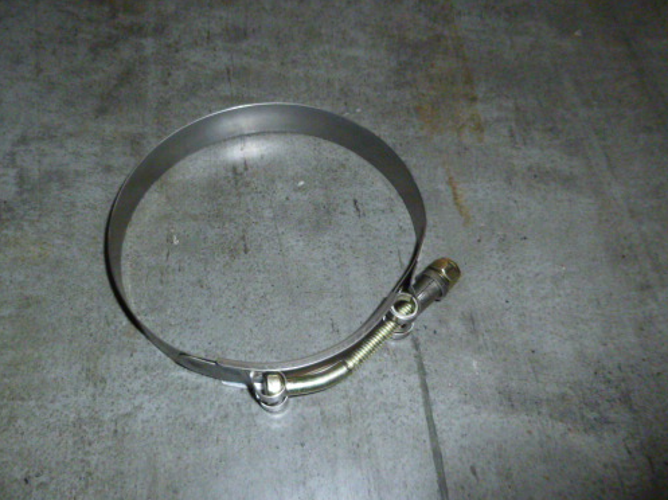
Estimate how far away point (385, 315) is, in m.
0.24
